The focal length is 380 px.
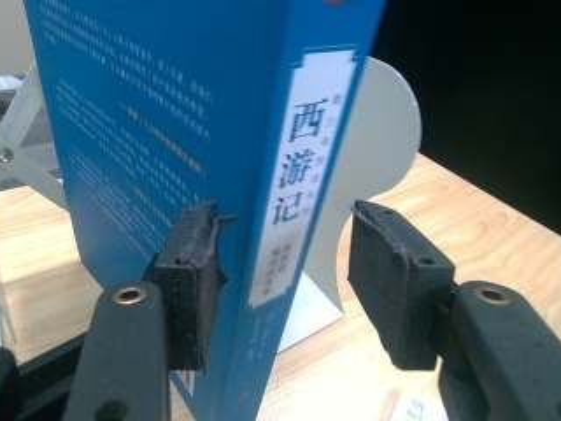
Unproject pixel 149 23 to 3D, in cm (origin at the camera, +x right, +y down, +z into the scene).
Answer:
(-3.9, -5.5, 10.8)

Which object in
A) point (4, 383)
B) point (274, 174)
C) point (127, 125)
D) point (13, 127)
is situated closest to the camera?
point (4, 383)

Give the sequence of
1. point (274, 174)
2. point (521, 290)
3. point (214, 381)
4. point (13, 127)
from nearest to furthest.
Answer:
1. point (274, 174)
2. point (214, 381)
3. point (13, 127)
4. point (521, 290)

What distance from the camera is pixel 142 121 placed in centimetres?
13.2

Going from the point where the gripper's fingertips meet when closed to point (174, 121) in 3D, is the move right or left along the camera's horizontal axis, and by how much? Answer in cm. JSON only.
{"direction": "left", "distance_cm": 3.3}

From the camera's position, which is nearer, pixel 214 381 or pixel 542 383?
pixel 542 383

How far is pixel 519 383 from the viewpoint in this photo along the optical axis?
5.0 centimetres

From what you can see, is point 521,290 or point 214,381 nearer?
point 214,381

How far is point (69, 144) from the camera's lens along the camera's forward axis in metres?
0.201

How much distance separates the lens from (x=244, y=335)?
0.141 meters

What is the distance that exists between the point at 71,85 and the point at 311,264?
20.7cm

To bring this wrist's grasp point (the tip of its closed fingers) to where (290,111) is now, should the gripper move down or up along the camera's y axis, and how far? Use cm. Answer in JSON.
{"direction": "up", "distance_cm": 2.9}

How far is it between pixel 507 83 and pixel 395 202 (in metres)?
0.814

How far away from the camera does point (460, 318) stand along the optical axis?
65 millimetres

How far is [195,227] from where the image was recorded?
8.3 cm

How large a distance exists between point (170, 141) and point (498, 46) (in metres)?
1.162

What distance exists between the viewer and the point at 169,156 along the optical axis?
12.6 centimetres

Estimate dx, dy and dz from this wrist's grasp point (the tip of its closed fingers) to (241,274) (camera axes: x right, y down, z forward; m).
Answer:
(-0.012, 0.013, 0.005)

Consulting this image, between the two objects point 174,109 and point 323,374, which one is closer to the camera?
point 174,109

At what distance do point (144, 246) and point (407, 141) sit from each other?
0.148 m

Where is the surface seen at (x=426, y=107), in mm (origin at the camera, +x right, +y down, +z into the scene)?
(464, -328, 1258)

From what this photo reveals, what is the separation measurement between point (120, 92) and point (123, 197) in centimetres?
5.2

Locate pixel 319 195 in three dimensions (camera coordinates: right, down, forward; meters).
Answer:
(0.010, -0.004, 0.101)

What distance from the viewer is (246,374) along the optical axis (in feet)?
0.537

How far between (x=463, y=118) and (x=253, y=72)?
120.8cm

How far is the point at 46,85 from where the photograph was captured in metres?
0.197

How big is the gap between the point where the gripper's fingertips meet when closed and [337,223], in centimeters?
16.1
